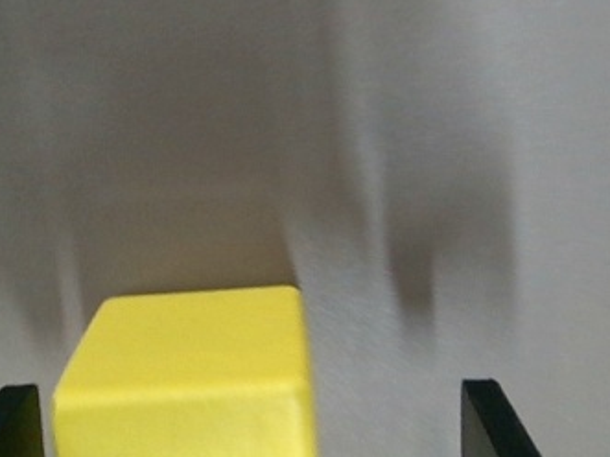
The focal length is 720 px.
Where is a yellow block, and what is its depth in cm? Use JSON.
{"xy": [188, 430], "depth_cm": 12.0}
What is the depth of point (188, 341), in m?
0.139
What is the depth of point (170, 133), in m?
0.163
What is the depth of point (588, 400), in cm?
18.0
